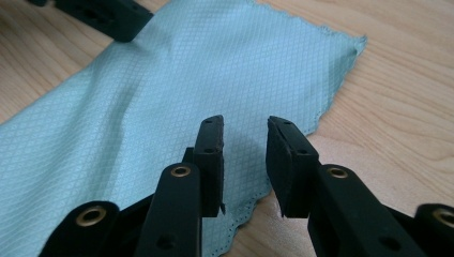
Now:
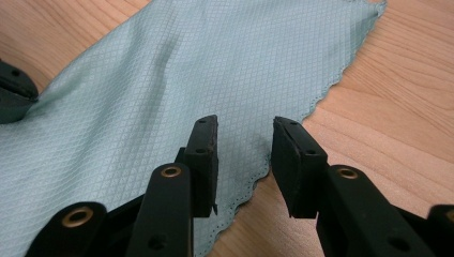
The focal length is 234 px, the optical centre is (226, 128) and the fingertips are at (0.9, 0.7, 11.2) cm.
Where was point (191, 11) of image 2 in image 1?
[156, 49]
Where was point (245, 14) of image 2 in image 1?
[215, 50]
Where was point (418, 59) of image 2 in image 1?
[401, 99]
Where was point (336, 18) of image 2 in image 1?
[314, 54]
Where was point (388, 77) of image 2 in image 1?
[369, 122]
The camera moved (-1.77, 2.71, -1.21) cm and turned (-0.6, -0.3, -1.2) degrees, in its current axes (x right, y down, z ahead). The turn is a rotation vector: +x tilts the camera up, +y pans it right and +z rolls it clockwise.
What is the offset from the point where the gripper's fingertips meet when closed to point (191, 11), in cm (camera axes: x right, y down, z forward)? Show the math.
In image 1: (156, 49)
Lens distortion: small
Corrected for the turn = (156, 49) rotated by (0.6, 0.3, 1.2) degrees = (159, 45)
Parallax in y = 45 - 11 = 34 px
Pixels from centre = 45 - 128 = -83 px
Depth = (focal length * move down - pixels from centre * move ahead) / parallax = (234 * 2.71 - (-83) * (-1.21)) / 34 = (634.14 - 100.43) / 34 = 533.71 / 34 = 15.7 cm
Right of the camera = (x - centre x) * depth / focal length = (191 - 226) * 15.7 / 234 = -2.3 cm
Down from the camera = (y - centre y) * depth / focal length = (11 - 128) * 15.7 / 234 = -7.8 cm
From the fingertips = (right, down, depth) - fingertips = (-2.3, -7.8, 15.7) - (0.9, 0.7, 11.2) = (-3.2, -8.5, 4.5) cm
Would closing now pinch that exact spot? no
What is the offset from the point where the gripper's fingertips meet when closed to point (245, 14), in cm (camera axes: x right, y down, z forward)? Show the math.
In image 1: (215, 50)
Lens distortion: small
Corrected for the turn = (215, 50) rotated by (0.6, 0.3, 1.2) degrees = (218, 47)
Parallax in y = 47 - 14 = 33 px
Pixels from centre = 47 - 128 = -81 px
Depth = (focal length * move down - pixels from centre * move ahead) / parallax = (234 * 2.71 - (-81) * (-1.21)) / 33 = (634.14 - 98.01) / 33 = 536.13 / 33 = 16.2 cm
Right of the camera = (x - centre x) * depth / focal length = (245 - 226) * 16.2 / 234 = 1.3 cm
Down from the camera = (y - centre y) * depth / focal length = (14 - 128) * 16.2 / 234 = -7.9 cm
From the fingertips = (right, down, depth) - fingertips = (1.3, -7.9, 16.2) - (0.9, 0.7, 11.2) = (0.4, -8.6, 5.0) cm
Would closing now pinch that exact spot? no
